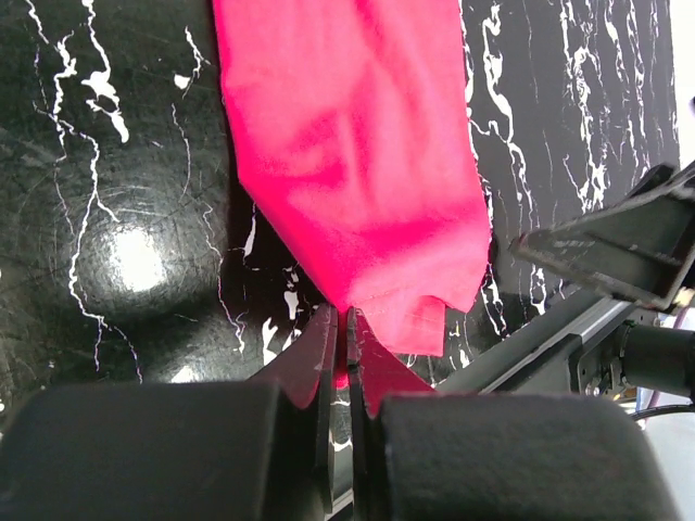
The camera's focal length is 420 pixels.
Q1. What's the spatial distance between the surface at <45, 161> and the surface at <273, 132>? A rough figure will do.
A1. It comes to 0.09 meters.

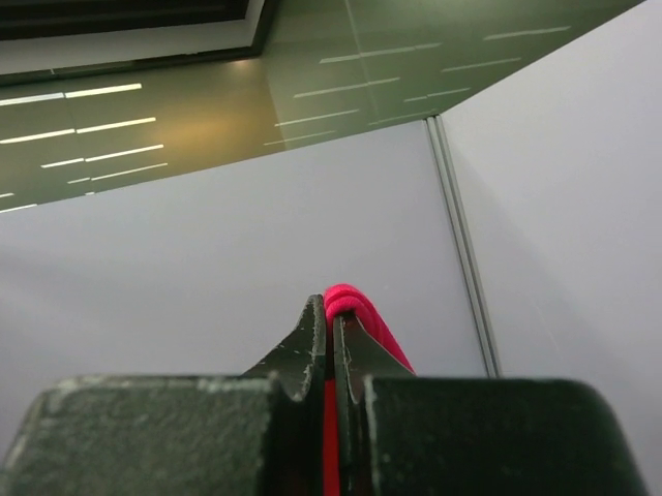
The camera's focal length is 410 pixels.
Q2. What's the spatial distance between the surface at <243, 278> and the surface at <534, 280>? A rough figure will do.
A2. It comes to 0.59 meters.

